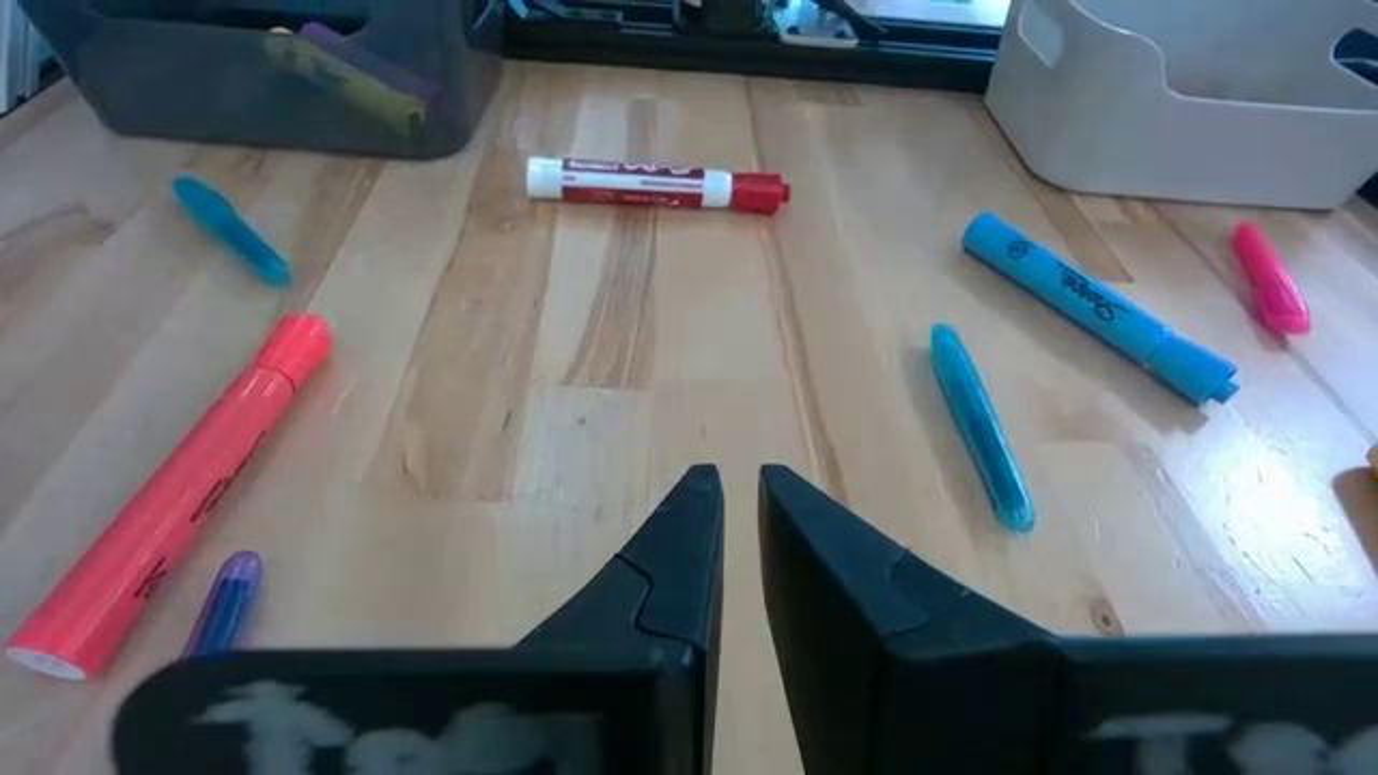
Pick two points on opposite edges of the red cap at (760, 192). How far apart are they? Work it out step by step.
Real size ≈ 2.6 cm
Opposite edges: (733, 192), (789, 192)
Apparent size = 789 - 733 = 56 px
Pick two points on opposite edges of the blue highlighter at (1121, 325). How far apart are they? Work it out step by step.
Real size ≈ 12.1 cm
Opposite edges: (967, 229), (1233, 396)
Apparent size = √((1233 - 967)² + (396 - 229)²) = 314 px
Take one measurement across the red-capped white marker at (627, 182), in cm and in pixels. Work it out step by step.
Real size ≈ 12.0 cm
Opposite edges: (526, 177), (788, 192)
Apparent size = √((788 - 526)² + (192 - 177)²) = 262 px
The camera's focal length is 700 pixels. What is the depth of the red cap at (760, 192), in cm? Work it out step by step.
Distance = focal length × real size / apparent size = 700 × 2.6 / 56 = 32.5 cm
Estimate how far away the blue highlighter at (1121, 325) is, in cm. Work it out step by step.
Distance = focal length × real size / apparent size = 700 × 12.1 / 314 = 27.0 cm
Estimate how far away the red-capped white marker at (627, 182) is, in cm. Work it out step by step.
Distance = focal length × real size / apparent size = 700 × 12.0 / 262 = 32.1 cm
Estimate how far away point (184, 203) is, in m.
0.295
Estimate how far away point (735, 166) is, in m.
0.364
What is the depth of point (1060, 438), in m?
0.247
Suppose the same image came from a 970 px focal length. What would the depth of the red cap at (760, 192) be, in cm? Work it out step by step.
Distance = focal length × real size / apparent size = 970 × 2.6 / 56 = 45.0 cm
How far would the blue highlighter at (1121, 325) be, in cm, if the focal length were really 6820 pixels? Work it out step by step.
Distance = focal length × real size / apparent size = 6820 × 12.1 / 314 = 262.8 cm
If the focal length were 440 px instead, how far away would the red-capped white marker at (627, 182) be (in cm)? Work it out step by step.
Distance = focal length × real size / apparent size = 440 × 12.0 / 262 = 20.2 cm
